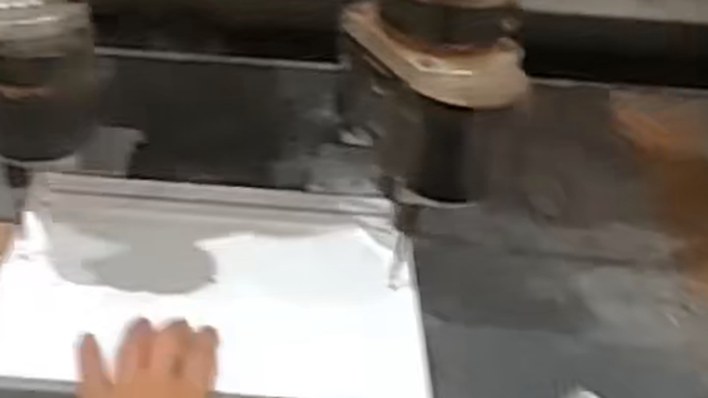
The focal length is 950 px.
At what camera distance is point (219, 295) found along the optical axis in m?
0.65

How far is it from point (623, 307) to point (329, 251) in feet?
0.70

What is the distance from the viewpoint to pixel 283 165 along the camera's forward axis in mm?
772

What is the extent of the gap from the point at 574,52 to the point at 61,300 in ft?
3.03

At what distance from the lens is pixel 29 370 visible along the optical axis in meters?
0.57

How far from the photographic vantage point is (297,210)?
72.3cm

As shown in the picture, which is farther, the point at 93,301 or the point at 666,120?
the point at 666,120

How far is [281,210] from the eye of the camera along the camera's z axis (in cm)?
72.1

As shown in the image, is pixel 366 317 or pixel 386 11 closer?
pixel 386 11

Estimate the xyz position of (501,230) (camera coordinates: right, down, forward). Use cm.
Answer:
(11.2, 2.4, 74.2)

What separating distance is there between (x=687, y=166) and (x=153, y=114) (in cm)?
47.3

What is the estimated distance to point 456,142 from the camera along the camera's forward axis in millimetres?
583

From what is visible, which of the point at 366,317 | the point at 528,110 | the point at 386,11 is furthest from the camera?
the point at 528,110

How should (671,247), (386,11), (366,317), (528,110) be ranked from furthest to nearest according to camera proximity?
(528,110) → (671,247) → (366,317) → (386,11)

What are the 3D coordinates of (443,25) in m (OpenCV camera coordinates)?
(0.053, -0.103, 0.578)

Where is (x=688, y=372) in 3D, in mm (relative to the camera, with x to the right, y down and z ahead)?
(223, 116, 660)

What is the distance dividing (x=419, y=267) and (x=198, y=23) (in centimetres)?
48.0

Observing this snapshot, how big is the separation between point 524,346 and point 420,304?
7.7 centimetres

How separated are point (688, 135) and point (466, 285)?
0.32 meters

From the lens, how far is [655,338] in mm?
682

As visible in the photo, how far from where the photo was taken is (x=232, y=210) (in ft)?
2.35

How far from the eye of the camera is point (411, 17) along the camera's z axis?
57.6 cm

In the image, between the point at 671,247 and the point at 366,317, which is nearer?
the point at 366,317
